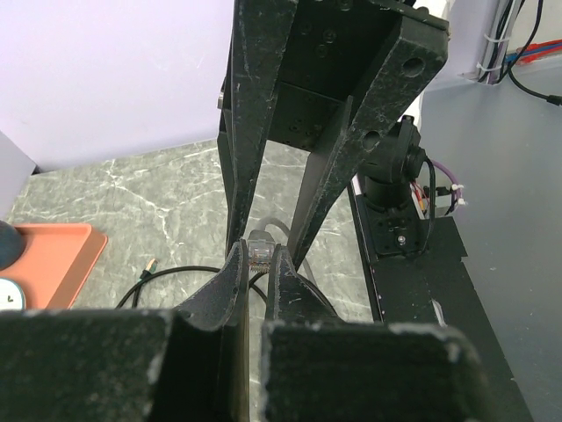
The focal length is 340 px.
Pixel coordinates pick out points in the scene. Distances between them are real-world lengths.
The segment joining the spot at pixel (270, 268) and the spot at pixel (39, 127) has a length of 835 mm.
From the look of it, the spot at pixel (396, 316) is 416 mm from the camera.
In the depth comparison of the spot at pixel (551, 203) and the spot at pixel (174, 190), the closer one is the spot at pixel (551, 203).
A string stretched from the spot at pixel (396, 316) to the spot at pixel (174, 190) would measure 446 mm.
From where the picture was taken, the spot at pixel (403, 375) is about 31 mm away.
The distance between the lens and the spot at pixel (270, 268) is 115 mm.
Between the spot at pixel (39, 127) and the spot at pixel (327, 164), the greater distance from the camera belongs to the spot at pixel (39, 127).
